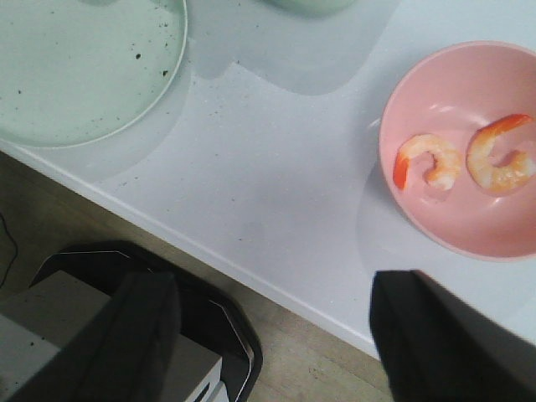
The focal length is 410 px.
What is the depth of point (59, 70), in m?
0.302
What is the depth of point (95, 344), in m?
0.079
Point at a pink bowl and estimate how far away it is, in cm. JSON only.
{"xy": [471, 84], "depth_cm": 27.2}
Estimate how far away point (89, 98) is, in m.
0.298
